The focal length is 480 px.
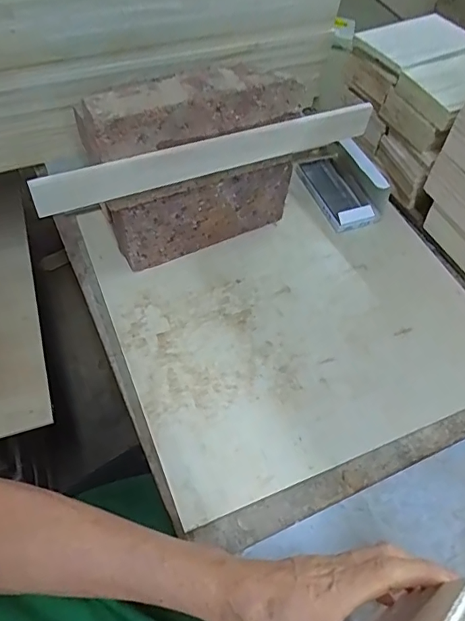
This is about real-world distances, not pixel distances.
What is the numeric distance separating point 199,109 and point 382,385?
1.060 feet

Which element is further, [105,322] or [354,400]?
[105,322]

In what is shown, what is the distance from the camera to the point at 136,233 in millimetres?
506

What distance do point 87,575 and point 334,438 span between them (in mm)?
246

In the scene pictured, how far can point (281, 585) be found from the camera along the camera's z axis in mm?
317

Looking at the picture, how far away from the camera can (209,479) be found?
1.430ft

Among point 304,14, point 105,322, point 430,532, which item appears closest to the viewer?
point 430,532

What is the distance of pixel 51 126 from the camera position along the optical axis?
1.999 ft

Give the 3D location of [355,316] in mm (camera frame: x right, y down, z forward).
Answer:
(138, 7, 539)

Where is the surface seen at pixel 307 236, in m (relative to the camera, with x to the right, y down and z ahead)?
(0.095, -0.093, 0.607)

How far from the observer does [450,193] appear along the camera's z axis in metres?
0.561

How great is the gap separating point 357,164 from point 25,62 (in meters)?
0.398

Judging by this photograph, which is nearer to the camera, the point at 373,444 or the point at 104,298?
the point at 373,444

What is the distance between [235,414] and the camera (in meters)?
0.470

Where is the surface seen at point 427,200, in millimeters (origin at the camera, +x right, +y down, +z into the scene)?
(246, -138, 605)

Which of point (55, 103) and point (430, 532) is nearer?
point (430, 532)

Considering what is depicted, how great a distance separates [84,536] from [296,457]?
0.661ft

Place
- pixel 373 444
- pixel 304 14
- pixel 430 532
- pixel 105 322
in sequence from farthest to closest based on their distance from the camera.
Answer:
1. pixel 304 14
2. pixel 105 322
3. pixel 373 444
4. pixel 430 532

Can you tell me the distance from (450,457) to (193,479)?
0.243 m

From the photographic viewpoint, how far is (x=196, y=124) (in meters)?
0.430

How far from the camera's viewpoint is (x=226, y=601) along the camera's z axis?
316 millimetres

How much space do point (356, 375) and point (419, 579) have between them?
227mm

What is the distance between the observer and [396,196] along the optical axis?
2.156ft
